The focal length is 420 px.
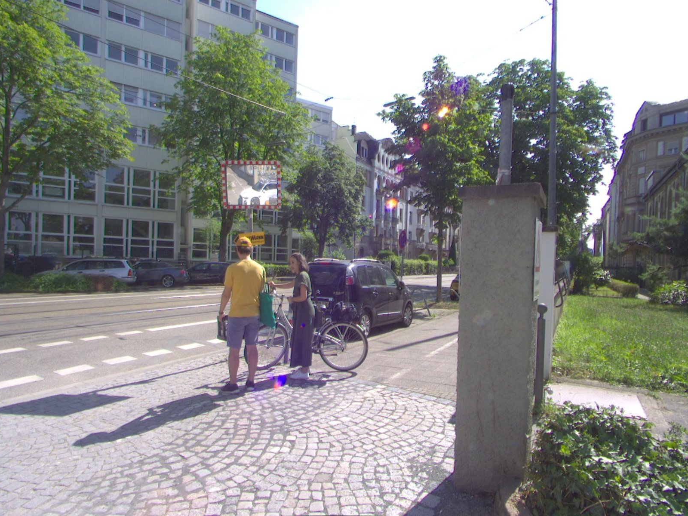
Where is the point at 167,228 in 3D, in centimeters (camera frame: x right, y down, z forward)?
(-1503, -240, 3569)

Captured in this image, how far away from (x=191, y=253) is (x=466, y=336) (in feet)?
107

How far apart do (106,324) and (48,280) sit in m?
10.7

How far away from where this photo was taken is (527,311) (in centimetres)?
265

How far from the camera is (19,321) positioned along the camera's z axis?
933 centimetres

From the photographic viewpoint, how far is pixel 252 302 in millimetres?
4911

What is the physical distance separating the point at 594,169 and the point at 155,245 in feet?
105

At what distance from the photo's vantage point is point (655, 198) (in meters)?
35.0

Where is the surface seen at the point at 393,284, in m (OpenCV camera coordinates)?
(1.22, 0.62, 10.43)

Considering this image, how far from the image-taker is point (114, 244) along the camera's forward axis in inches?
1203

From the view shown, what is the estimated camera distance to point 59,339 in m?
7.63

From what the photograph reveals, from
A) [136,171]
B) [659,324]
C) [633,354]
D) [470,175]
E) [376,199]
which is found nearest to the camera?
[633,354]

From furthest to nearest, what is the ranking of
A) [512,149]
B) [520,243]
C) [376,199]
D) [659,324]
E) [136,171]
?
[376,199]
[136,171]
[659,324]
[512,149]
[520,243]

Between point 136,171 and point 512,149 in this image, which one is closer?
point 512,149

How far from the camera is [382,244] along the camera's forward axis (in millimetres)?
61729

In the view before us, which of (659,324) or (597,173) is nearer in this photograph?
(659,324)

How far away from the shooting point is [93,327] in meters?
9.04

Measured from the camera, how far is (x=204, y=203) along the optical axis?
1133 inches

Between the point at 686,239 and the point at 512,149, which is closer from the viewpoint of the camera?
the point at 512,149

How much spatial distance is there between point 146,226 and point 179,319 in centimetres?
2860

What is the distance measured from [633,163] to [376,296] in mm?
52855

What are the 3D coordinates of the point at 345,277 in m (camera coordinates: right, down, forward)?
(0.03, 0.39, 8.67)

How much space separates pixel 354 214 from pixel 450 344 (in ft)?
104
